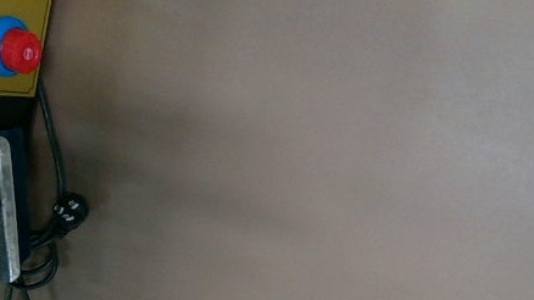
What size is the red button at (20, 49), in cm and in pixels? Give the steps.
Physical span ≈ 3.8 cm
Opposite edges: (14, 70), (27, 31)
Span in the image = √((27 - 14)² + (70 - 31)²) = 41 px
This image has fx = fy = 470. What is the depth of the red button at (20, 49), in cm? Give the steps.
Distance = focal length · physical span / span in the image = 470 · 3.8 / 41 = 43.6 cm
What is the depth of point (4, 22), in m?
0.42
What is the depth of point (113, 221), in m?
0.53
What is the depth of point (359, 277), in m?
0.53
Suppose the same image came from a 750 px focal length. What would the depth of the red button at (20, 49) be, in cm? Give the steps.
Distance = focal length · physical span / span in the image = 750 · 3.8 / 41 = 69.5 cm
